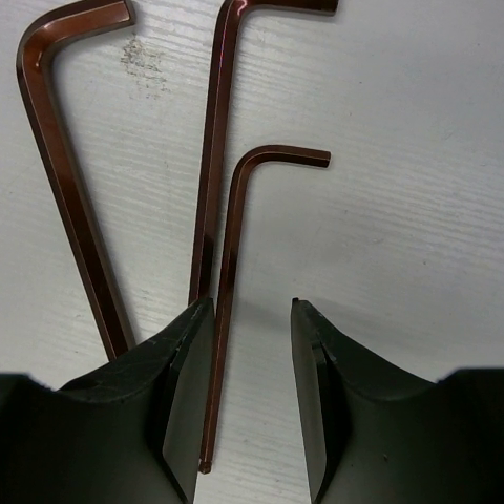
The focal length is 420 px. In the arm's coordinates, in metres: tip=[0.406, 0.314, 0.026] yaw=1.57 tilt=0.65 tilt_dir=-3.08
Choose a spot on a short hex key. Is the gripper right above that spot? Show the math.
Short hex key: at (224, 273)
Where the gripper would land: (253, 293)
Error right in the image: about -0.011 m
Error up in the image: about 0.009 m
Image right, in the arm's axes = (cos(yaw), sin(yaw)) = (cos(1.57), sin(1.57)) = (0.001, 1.000)
Image up, in the arm's axes = (-sin(yaw), cos(yaw)) = (-1.000, 0.001)
Move = error right * image right + error up * image up = -0.011 * (0.001, 1.000) + 0.009 * (-1.000, 0.001) = (-0.009, -0.011) m
Goal = tip + move = (0.406, 0.314) + (-0.009, -0.011) = (0.397, 0.303) m
Length of the move = sqrt((-0.009)^2 + (-0.011)^2) = 0.014 m
Lined up (within 0.02 m)? 0.014 < 0.02, so yes
